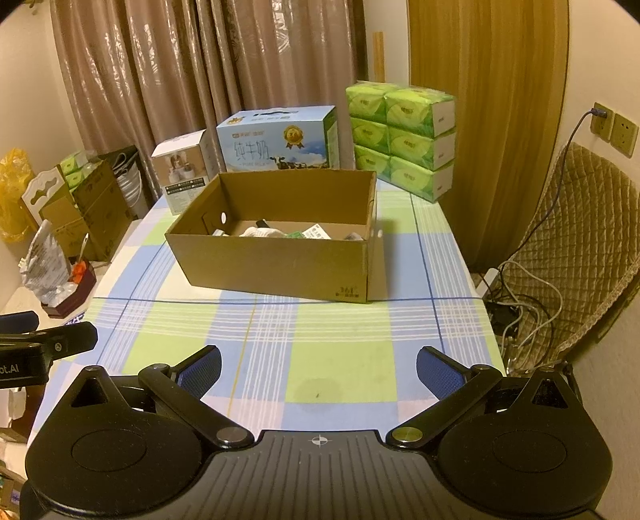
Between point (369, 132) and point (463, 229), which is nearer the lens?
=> Point (369, 132).
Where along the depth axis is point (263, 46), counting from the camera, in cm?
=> Approx. 114.4 centimetres.
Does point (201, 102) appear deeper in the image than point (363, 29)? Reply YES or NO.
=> YES.
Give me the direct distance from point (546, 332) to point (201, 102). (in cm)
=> Approx. 180.7 centimetres.
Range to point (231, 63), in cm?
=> Approx. 118.5 centimetres.
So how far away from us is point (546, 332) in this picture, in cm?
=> Approx. 68.7 centimetres.
